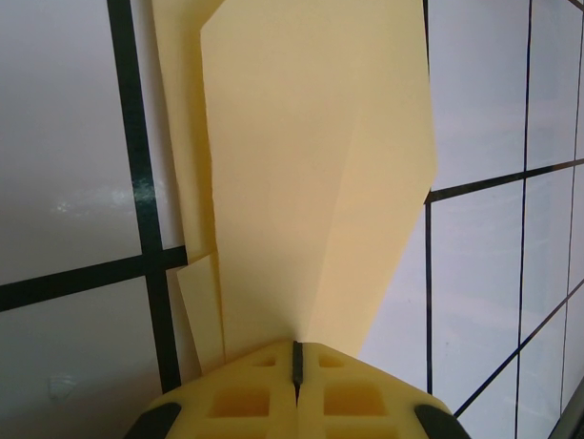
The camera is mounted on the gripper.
[request] Kindly provide the distance between the folded paper located at (312, 176) and the point at (396, 228). Measure in centimeters. Roughly is fine.
[reply] Around 4 centimetres.
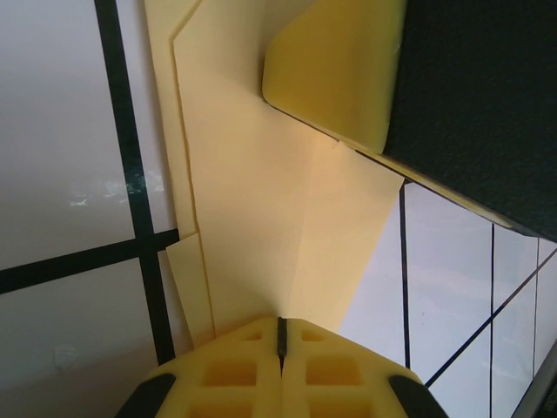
[request] Kindly provide the distance between the paper located at (261, 192) and the point at (515, 284). Measure in centimeters. Roughly is fine.
[reply] Around 24 centimetres.
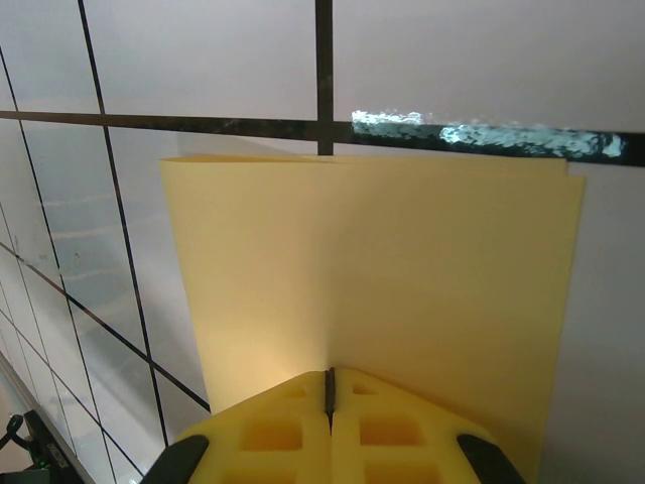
[request] Kindly provide the distance between the point at (294, 282) and the white tiled table located at (203, 61). Measure in centimeters. Roughly is fine.
[reply] Around 6 centimetres.
